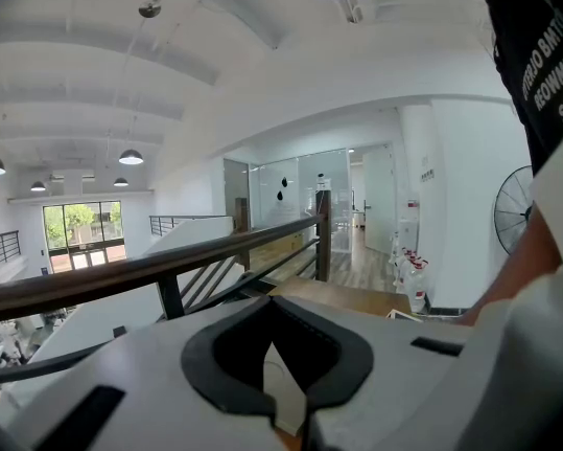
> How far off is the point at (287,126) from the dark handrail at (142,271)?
225 centimetres
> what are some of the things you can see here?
a railing, hanging lamps, a fan, plastic bottles, a door, windows and a black gripper
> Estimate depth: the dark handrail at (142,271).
32 centimetres
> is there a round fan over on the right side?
yes, there is
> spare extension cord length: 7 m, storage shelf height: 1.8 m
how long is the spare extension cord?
7 m
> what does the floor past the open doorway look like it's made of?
it looks like wood or wood-style planks.
